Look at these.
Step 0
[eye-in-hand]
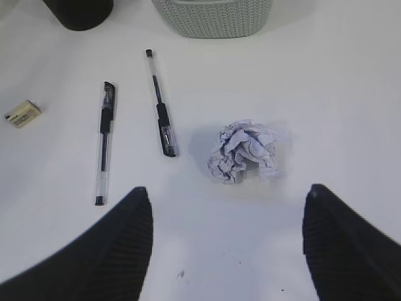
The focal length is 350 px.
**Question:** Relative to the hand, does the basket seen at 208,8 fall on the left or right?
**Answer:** Left, that's it.

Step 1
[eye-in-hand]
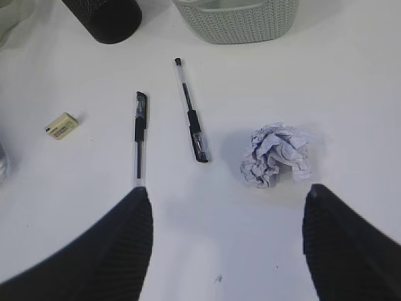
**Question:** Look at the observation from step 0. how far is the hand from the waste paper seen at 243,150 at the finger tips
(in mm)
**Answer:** Roughly 212 millimeters.

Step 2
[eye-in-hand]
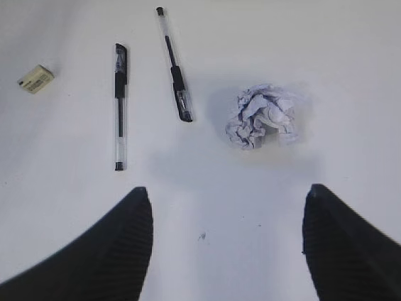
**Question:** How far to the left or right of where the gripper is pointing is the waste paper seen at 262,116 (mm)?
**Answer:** Probably 38 millimeters right.

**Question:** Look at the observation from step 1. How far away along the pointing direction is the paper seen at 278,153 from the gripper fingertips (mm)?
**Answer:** Roughly 188 millimeters.

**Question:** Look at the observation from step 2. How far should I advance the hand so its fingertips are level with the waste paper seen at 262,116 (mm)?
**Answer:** Approx. 195 millimeters.

